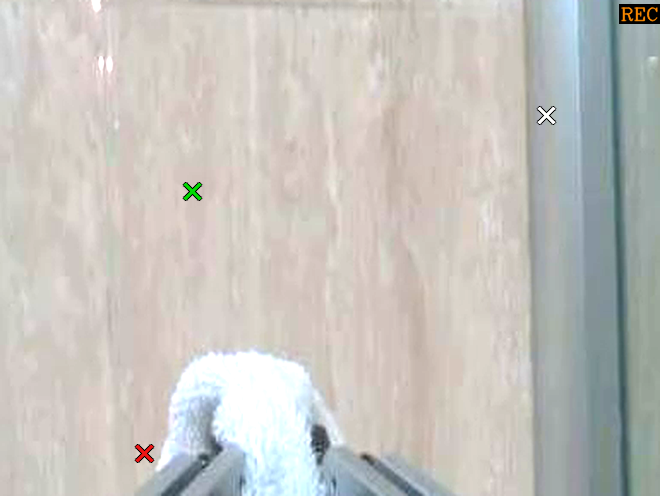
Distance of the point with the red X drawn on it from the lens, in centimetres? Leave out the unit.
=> 28.3
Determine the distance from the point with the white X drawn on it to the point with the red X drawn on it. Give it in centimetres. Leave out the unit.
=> 26.6
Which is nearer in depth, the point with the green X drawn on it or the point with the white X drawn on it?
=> point with the green X drawn on it
